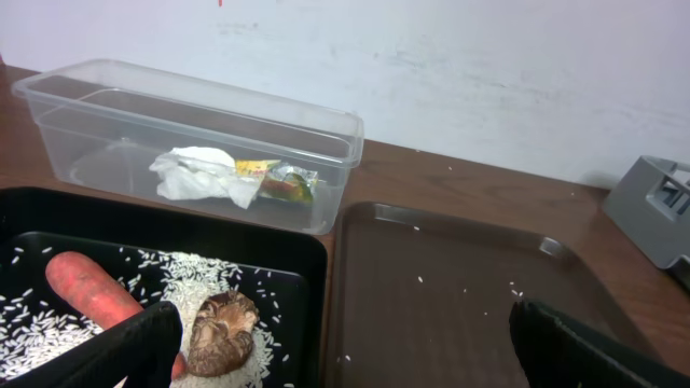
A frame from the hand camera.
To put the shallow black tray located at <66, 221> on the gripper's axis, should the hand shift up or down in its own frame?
Down.
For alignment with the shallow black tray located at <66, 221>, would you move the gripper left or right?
Left.
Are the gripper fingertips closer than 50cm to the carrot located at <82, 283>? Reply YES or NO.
YES.
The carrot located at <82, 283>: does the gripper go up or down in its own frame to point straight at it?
Down.
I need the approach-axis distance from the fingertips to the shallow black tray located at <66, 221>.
About 183mm.
